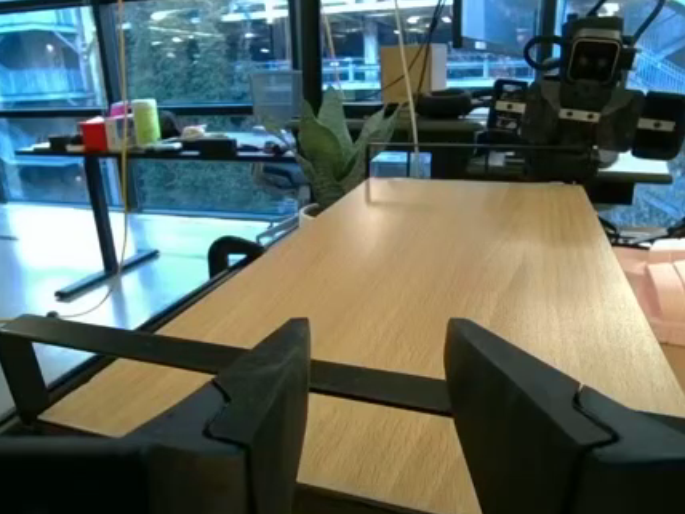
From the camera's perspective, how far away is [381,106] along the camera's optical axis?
45.36 inches

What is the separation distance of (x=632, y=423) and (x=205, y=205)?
3566 millimetres

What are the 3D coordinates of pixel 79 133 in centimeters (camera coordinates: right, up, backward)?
(-125.2, 58.5, -242.2)

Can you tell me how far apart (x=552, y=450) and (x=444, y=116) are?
104.3 centimetres

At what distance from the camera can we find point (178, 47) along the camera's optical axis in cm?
337.0

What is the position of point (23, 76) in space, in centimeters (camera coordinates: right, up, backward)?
(-235.6, 133.3, -373.5)

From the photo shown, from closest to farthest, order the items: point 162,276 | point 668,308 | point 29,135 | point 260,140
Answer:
point 668,308 < point 260,140 < point 162,276 < point 29,135

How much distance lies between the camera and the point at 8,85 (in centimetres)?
379.8

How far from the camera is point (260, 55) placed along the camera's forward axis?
324.6 centimetres

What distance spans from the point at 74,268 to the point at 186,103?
4.274 ft

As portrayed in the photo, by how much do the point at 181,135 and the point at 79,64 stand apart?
1814 mm

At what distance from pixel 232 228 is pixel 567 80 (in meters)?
2.91

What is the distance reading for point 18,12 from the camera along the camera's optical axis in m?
3.58

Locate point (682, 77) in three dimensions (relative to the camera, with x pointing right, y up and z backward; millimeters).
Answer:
(1783, 941, -2709)

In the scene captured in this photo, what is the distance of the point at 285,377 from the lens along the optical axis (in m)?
0.08

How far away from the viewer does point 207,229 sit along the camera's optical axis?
3.38 metres

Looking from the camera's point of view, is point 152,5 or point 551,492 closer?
point 551,492

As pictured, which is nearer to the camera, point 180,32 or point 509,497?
point 509,497

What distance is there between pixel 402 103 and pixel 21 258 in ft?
9.82

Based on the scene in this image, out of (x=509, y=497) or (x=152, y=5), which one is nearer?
(x=509, y=497)

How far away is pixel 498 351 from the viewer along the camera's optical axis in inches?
3.41

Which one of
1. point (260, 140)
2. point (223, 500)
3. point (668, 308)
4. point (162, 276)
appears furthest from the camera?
point (162, 276)

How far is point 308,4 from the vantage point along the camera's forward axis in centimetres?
113.7
